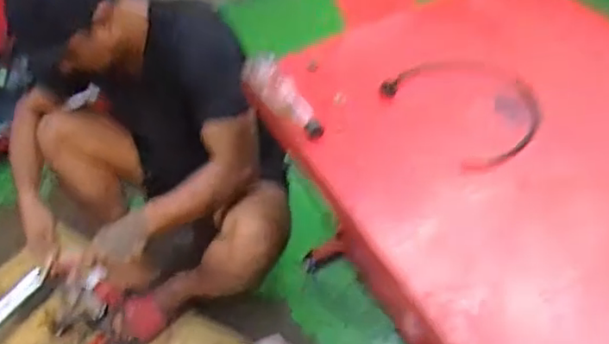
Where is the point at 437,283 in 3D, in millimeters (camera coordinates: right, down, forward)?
(157, 131, 752)

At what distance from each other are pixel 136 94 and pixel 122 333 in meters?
0.550

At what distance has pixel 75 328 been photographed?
1499 mm

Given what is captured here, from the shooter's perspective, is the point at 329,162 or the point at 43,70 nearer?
the point at 329,162

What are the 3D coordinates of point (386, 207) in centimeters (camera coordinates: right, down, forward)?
(10.8, 4.7, 84.8)

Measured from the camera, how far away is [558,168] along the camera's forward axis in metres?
0.870

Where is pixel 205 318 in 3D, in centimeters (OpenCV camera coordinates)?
(-23.0, 34.0, 148.5)

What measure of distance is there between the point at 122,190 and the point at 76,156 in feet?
0.434

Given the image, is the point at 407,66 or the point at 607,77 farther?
the point at 407,66

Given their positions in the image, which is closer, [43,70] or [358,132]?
[358,132]

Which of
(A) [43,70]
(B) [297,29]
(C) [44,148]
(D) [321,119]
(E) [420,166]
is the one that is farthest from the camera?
(B) [297,29]

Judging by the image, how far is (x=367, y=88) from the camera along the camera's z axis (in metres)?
1.035

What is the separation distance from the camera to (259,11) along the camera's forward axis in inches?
65.72

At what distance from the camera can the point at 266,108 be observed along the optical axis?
1011mm

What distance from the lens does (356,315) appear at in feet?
4.772

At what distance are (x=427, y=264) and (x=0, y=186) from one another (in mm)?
1538

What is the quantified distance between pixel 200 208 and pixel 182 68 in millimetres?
281

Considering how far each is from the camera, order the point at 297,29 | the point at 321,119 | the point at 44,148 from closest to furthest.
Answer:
the point at 321,119 < the point at 44,148 < the point at 297,29

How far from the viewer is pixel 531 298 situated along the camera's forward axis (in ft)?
2.439

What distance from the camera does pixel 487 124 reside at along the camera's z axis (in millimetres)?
924

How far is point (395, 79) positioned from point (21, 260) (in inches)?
43.59

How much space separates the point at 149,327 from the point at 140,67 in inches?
23.81

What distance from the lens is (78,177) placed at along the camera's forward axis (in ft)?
4.792
